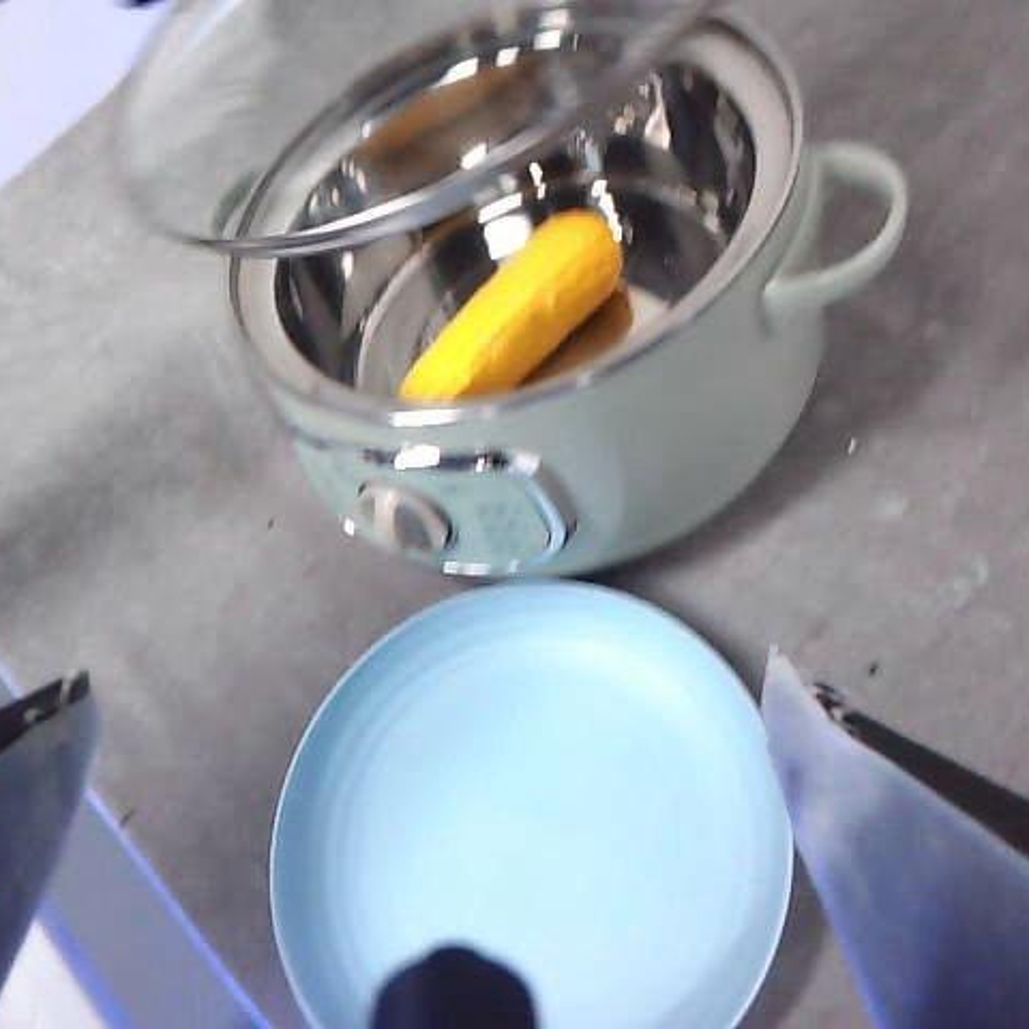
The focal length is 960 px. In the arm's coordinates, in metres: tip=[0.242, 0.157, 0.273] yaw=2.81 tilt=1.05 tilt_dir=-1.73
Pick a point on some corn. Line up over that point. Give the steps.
Corn: pixel (513, 307)
Where the gripper would land: below the picture
Gap right in the picture ≈ -0.012 m
Gap up in the picture ≈ 0.270 m
Picture right, in the arm's axes = (cos(yaw), sin(yaw)) = (cos(2.81), sin(2.81)) = (-0.946, 0.326)
Picture up, in the arm's axes = (-sin(yaw), cos(yaw)) = (-0.326, -0.946)
Move = gap right × picture right + gap up × picture up = -0.012 × (-0.946, 0.326) + 0.270 × (-0.326, -0.946) = (-0.077, -0.259) m
Target = tip + move = (0.242, 0.157) + (-0.077, -0.259) = (0.165, -0.102) m
Distance to move = √((-0.077)² + (-0.259)²) = 0.270 m
Lined up before the move (within 0.02 m)? 0.270 ≥ 0.02, so no
